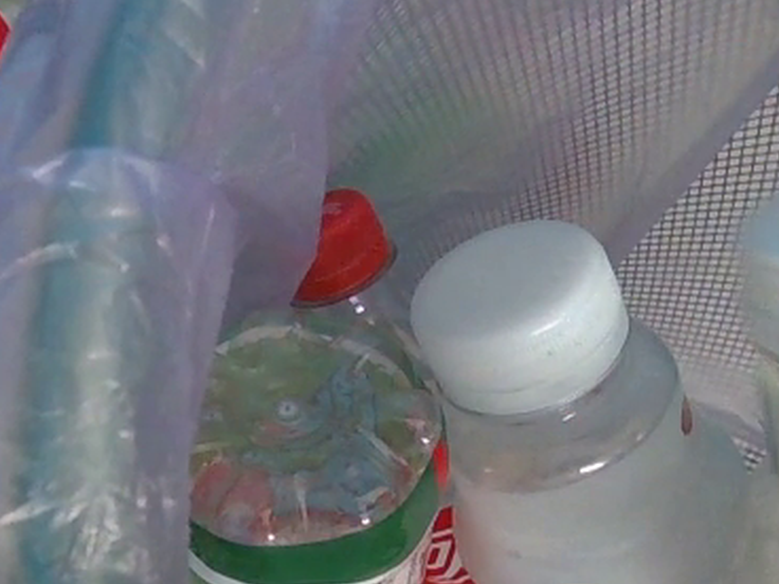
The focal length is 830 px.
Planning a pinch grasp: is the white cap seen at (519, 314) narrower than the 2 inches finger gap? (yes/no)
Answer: Yes.
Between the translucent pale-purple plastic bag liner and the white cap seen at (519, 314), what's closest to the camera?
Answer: The translucent pale-purple plastic bag liner.
